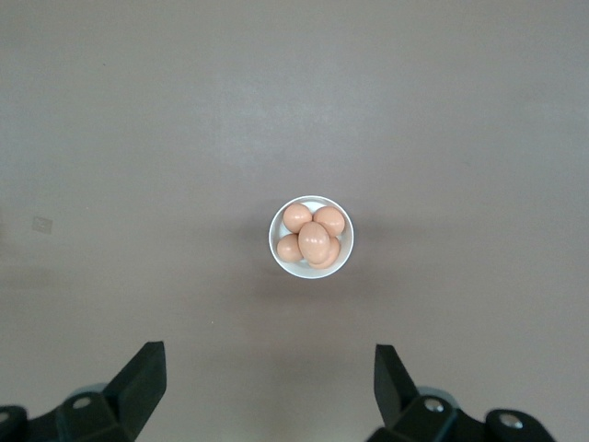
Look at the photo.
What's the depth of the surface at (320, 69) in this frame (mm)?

509

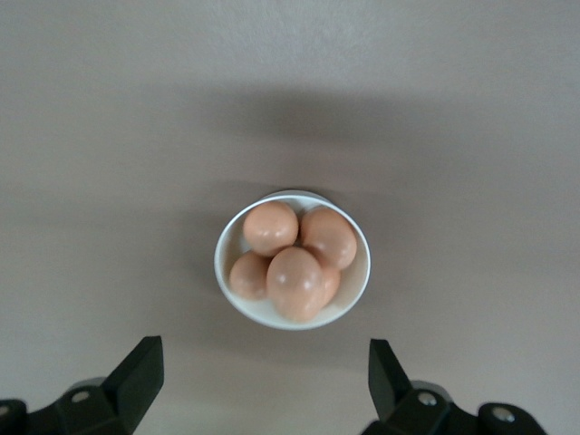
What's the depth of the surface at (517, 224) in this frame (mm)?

299

